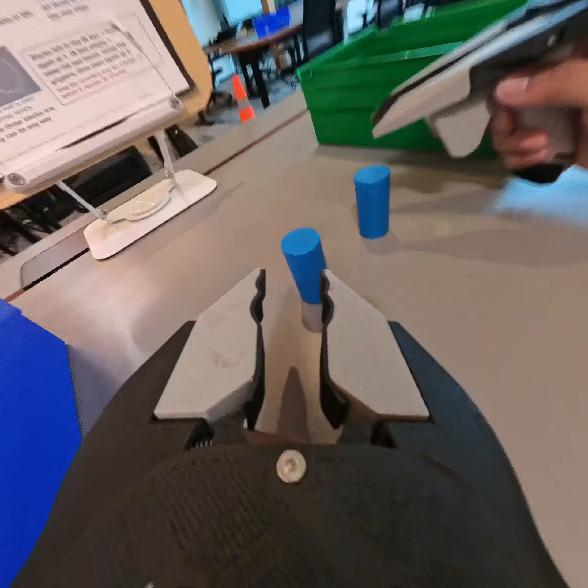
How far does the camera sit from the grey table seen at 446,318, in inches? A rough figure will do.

7 inches.

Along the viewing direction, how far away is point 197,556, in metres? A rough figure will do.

0.04 metres.

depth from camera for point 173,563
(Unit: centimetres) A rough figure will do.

4 centimetres.

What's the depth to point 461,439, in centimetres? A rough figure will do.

6 centimetres.

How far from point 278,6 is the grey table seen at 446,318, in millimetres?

7212 millimetres.

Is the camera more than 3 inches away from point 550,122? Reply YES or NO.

YES.

